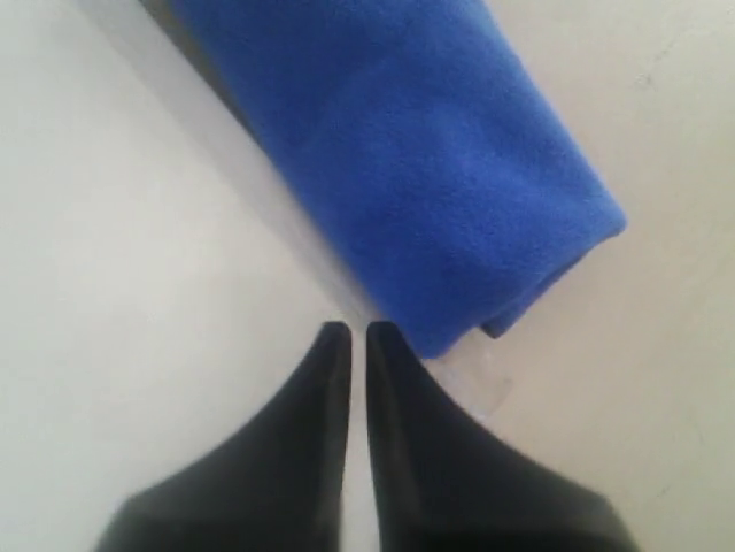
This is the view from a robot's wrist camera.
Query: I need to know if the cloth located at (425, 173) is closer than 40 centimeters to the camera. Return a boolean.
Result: True
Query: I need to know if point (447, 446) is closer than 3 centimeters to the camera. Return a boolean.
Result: False
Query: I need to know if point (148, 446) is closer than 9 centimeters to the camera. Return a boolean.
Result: False
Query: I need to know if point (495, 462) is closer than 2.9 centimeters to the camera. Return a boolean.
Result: False
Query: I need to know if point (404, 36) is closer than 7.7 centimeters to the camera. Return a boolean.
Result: False
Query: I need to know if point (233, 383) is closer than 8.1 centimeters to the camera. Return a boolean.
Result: False
